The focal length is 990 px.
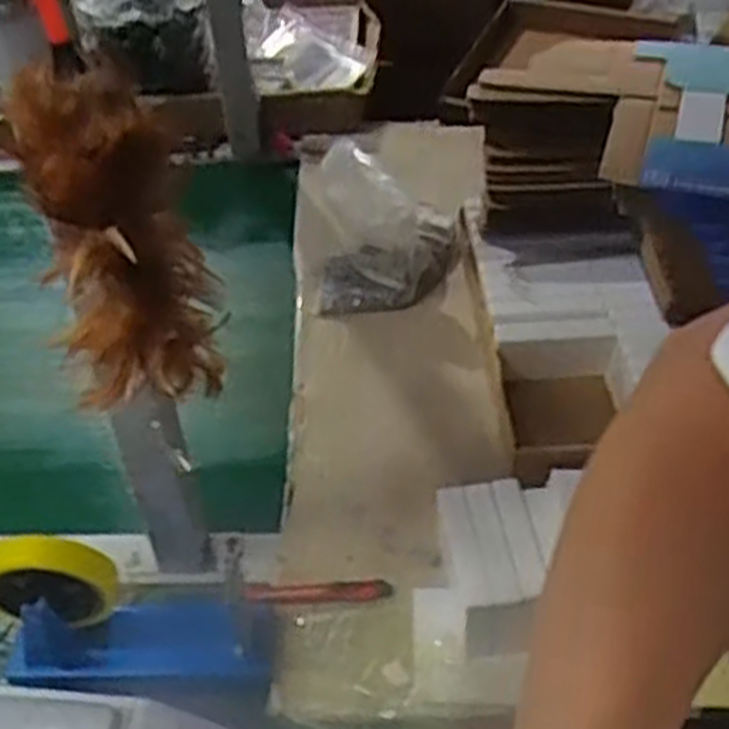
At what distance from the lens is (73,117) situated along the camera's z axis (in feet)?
1.621

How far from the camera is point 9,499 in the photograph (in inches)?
37.68

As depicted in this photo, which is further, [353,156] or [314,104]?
[314,104]

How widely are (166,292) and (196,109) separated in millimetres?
855

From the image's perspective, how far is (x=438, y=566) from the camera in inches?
33.09

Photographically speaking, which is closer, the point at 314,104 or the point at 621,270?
the point at 621,270

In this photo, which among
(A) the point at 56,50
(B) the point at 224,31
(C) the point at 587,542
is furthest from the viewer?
(B) the point at 224,31

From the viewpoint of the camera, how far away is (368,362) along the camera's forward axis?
3.399ft

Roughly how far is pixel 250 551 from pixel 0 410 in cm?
33.8

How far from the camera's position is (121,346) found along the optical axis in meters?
0.587

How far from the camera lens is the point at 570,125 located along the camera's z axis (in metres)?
1.042

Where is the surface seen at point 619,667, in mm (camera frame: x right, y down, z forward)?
(79, 94, 316)

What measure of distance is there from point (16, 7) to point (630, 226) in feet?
2.358

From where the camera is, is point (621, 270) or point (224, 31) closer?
point (621, 270)

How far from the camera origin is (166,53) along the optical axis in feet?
4.356

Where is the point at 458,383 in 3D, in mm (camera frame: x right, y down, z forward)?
(95, 19, 1012)

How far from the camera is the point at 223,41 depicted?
1.264 metres

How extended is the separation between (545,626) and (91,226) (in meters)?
0.322

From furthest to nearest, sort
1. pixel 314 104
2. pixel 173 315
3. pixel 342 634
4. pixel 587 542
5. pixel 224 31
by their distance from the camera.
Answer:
pixel 314 104 → pixel 224 31 → pixel 342 634 → pixel 173 315 → pixel 587 542

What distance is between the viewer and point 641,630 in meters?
0.323

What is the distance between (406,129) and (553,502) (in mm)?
712

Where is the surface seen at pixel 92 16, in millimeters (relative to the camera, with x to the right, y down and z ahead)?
(-368, -471, 1306)

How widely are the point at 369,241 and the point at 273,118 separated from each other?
1.203 ft
